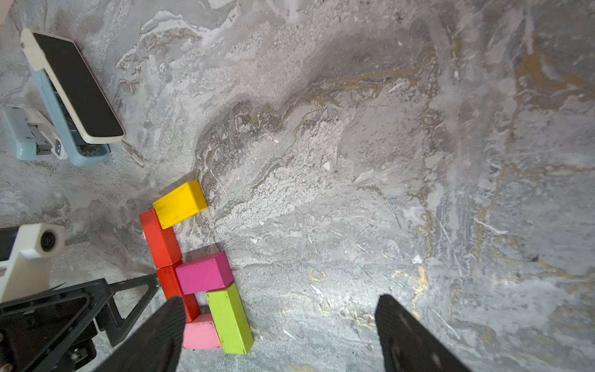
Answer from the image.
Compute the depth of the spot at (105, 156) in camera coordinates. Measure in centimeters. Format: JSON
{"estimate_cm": 26.9}
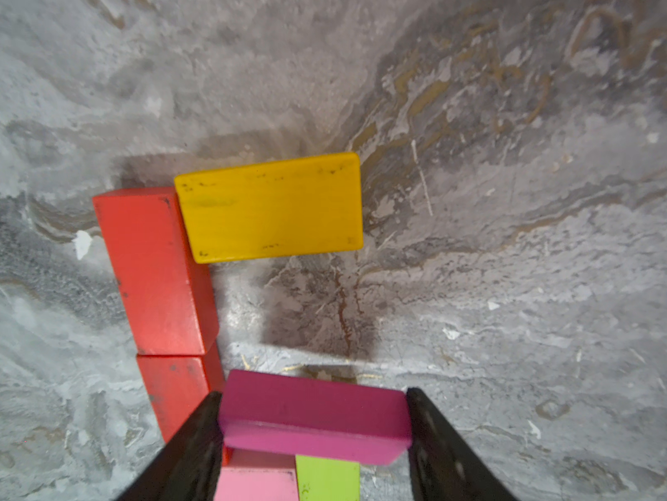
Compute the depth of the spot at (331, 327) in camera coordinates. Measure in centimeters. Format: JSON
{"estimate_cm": 12.2}
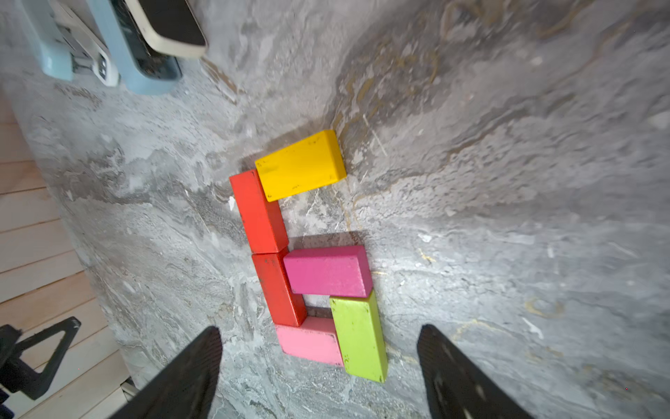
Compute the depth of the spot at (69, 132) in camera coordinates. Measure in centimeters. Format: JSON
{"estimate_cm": 32.3}
